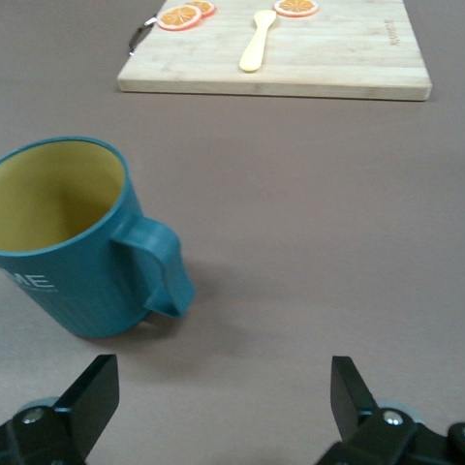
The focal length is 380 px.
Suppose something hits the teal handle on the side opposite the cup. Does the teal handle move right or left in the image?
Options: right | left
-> left
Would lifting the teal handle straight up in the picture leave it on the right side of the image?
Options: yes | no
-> no
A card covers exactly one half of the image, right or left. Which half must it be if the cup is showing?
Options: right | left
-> right
